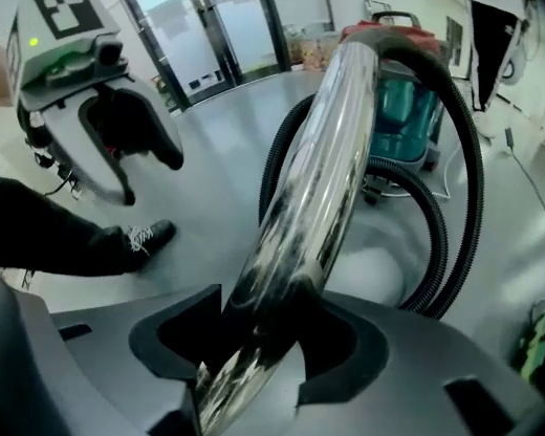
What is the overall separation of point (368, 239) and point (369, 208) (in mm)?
103

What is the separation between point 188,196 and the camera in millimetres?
637

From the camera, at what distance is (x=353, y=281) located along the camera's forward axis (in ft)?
1.126

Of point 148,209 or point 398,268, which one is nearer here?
point 398,268

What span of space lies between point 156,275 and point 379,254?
675 millimetres

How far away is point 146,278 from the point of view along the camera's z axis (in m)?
0.444

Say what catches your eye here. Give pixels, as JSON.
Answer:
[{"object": "shiny tube", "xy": [313, 180]}]

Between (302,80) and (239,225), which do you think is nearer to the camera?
(239,225)

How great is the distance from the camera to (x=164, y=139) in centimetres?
12.2

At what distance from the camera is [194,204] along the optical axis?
1.950 feet

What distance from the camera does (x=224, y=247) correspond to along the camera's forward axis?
1.508 feet

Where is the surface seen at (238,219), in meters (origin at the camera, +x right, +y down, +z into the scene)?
(-0.111, 0.005, 0.510)

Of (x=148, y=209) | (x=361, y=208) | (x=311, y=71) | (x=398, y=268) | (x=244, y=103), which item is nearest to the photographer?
(x=398, y=268)

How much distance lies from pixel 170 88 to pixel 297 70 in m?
1.884

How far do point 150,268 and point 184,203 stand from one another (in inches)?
11.66

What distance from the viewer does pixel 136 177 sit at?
926mm

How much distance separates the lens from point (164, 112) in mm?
118

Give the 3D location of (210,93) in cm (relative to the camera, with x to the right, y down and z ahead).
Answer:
(-86.8, -179.5, 180.8)
